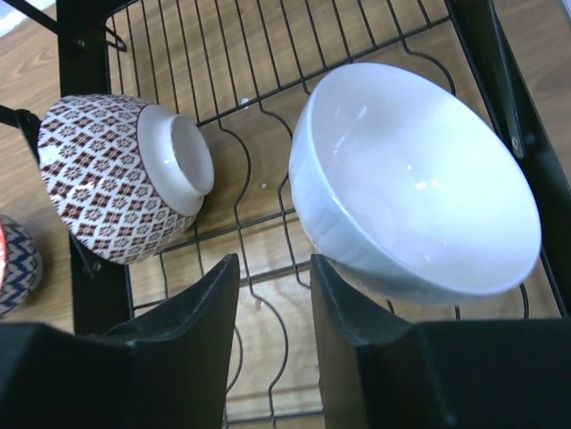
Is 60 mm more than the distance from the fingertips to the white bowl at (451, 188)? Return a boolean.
false
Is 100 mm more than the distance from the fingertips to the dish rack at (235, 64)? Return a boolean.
false
